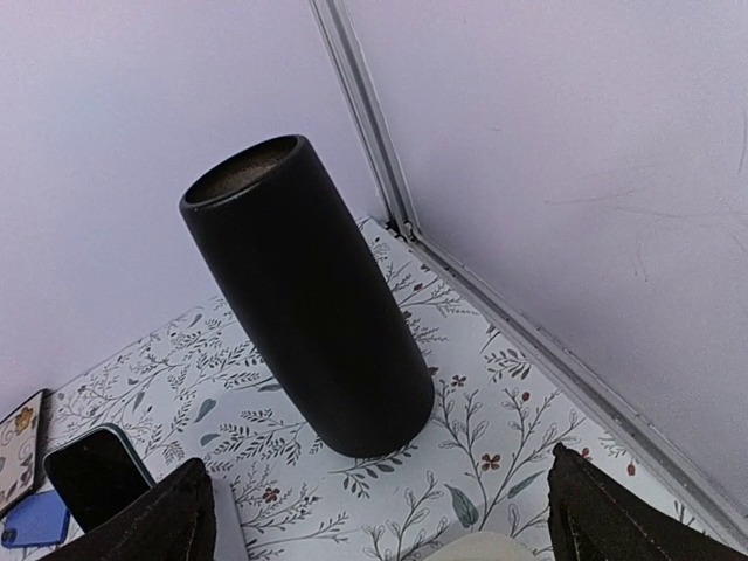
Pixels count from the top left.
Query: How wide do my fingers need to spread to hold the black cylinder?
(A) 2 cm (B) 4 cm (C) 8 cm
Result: (C)
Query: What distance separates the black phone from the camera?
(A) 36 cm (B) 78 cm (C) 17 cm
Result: (C)
